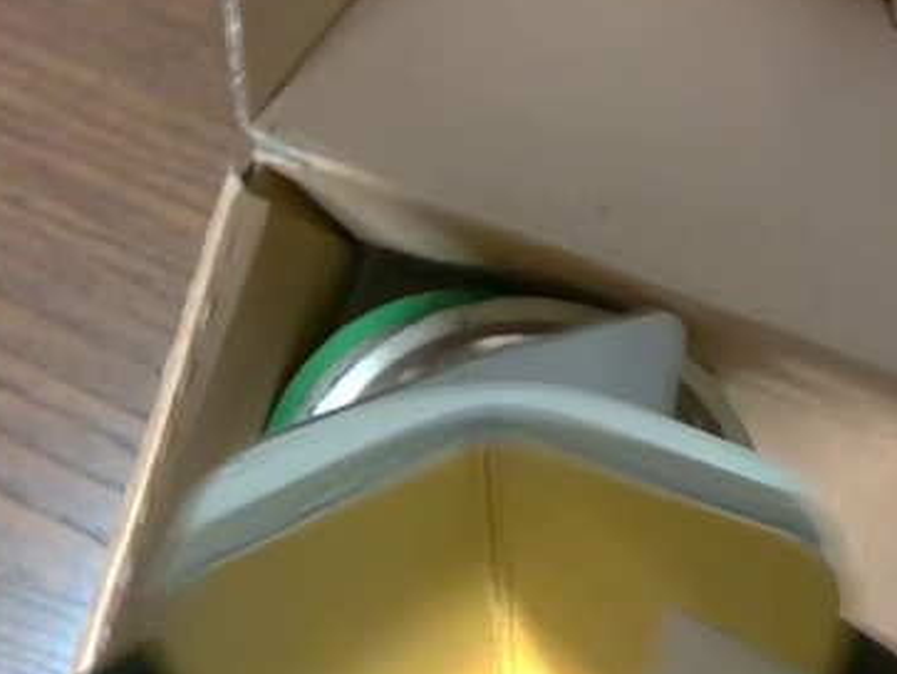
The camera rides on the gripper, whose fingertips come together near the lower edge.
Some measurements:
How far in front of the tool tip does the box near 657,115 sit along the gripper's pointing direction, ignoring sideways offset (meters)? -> around 0.086 m
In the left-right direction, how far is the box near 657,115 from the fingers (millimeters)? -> 26 mm right
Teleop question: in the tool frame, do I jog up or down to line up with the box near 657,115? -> up
